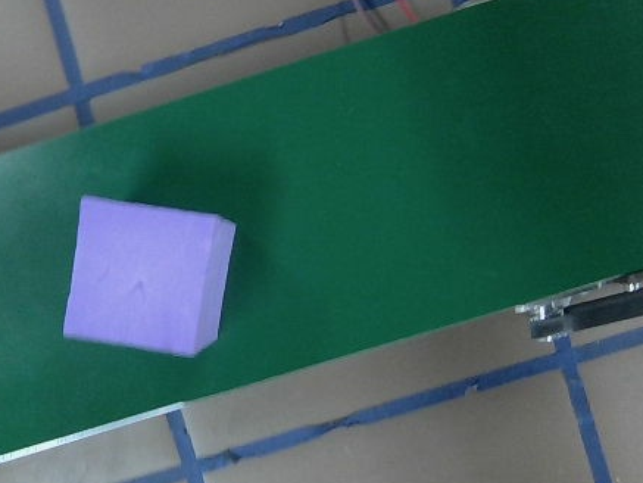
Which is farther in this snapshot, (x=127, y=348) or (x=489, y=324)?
(x=489, y=324)

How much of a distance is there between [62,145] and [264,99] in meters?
0.106

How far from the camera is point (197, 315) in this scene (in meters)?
0.303

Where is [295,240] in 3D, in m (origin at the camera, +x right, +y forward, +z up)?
(-0.014, 0.347, 0.000)

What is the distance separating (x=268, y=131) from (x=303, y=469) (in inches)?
8.22

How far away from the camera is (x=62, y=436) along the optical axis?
339 mm

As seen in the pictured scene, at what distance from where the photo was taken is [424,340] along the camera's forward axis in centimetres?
42.0

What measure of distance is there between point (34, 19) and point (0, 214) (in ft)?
0.474

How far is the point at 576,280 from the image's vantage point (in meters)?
0.350

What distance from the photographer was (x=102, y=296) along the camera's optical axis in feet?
0.989

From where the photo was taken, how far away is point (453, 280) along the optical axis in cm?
34.9

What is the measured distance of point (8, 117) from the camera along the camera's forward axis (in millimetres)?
414

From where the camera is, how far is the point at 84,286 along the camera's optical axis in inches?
11.88

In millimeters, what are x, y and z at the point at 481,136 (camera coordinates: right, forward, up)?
(80, 352, 53)

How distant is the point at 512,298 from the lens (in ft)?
1.146

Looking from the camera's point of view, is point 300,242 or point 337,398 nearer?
point 300,242

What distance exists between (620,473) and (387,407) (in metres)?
0.147

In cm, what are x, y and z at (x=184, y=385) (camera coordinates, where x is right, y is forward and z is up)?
(-7.0, 34.2, -7.4)

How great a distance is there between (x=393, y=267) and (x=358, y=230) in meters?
0.026

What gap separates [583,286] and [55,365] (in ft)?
0.892

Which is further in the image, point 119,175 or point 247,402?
point 247,402
